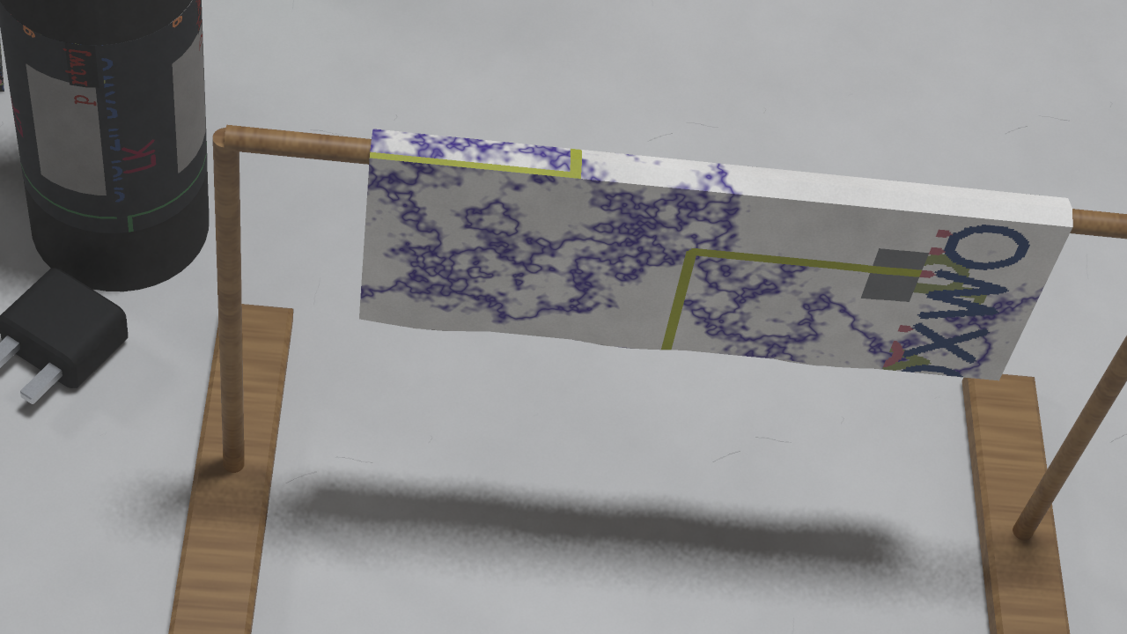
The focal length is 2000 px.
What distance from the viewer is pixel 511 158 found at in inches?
25.05

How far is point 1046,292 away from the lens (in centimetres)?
90.9

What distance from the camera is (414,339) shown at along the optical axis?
0.852 metres

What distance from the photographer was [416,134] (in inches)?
25.16

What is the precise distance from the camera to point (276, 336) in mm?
829

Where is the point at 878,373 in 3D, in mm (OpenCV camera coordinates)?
(137, 25, 870)

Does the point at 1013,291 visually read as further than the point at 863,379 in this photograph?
No

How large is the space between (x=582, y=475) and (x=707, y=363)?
0.268ft

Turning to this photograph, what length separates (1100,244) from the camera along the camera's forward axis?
93.0 cm

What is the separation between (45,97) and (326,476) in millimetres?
185

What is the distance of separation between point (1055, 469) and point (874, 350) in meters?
0.118

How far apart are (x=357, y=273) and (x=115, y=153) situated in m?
0.132

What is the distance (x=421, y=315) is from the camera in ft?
2.268

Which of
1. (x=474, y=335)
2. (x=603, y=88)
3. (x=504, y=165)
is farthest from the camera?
(x=603, y=88)

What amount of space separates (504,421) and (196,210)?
0.157 meters

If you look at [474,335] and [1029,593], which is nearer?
[1029,593]

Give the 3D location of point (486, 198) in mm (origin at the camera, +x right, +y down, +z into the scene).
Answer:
(-25, -38, 645)

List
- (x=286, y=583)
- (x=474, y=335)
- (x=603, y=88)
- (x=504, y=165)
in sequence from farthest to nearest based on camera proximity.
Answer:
(x=603, y=88) > (x=474, y=335) > (x=286, y=583) > (x=504, y=165)

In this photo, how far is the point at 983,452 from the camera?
838 millimetres

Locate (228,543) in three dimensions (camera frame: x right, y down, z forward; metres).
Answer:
(-0.129, 0.087, 0.770)

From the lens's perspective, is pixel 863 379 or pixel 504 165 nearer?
pixel 504 165

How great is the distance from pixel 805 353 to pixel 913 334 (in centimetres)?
3.8

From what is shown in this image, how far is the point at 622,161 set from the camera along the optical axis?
2.103 ft
